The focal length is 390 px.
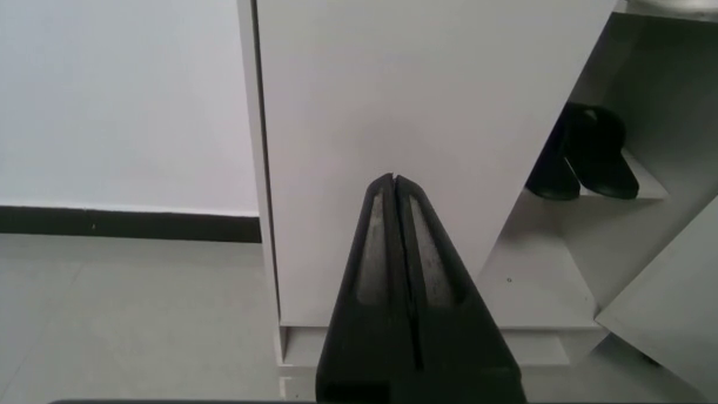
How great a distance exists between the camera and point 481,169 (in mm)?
319

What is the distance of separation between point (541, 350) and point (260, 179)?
22.48 inches

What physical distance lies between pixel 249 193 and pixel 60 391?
38.2 cm

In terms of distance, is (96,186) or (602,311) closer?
(602,311)

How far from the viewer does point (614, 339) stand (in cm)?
68.0

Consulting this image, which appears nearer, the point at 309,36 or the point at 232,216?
the point at 309,36

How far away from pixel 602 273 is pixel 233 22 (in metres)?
0.613

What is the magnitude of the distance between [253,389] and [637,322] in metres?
0.533

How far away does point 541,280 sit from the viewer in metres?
0.594

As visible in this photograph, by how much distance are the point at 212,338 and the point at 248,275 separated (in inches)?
4.93

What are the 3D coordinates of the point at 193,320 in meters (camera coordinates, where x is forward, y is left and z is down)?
(0.626, 0.269, 0.192)

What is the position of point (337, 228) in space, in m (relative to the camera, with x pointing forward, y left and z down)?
(0.354, 0.020, 0.024)

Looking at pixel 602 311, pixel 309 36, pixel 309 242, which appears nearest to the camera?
pixel 309 36

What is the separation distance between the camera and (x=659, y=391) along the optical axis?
618mm

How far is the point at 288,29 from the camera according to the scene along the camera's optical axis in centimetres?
23.0

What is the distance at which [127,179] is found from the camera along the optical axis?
0.645 m

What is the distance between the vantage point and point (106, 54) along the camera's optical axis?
1.661 feet

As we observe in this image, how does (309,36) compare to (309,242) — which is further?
(309,242)

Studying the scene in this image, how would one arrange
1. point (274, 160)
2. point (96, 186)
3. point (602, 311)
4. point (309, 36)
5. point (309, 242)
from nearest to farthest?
point (309, 36) → point (274, 160) → point (309, 242) → point (602, 311) → point (96, 186)

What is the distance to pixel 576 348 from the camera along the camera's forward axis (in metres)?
0.609

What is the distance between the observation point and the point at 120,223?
2.305 ft

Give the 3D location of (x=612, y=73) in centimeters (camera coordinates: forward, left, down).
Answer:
(55.6, -37.0, -18.8)

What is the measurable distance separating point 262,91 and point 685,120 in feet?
1.563
